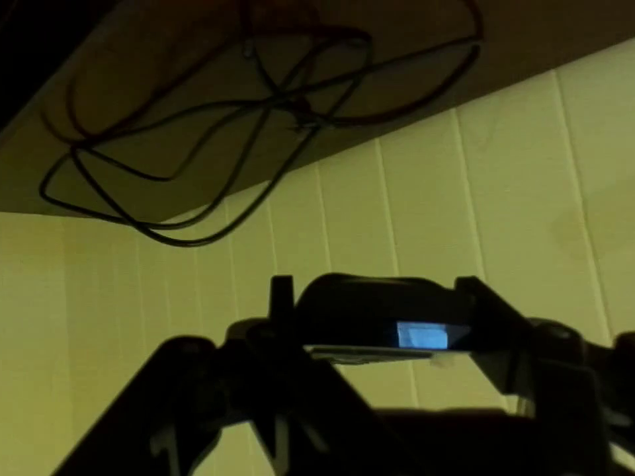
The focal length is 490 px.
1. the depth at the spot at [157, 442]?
Roughly 8.6 cm
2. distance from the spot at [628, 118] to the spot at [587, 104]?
Roughly 2.9 cm
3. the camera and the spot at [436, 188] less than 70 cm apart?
Yep
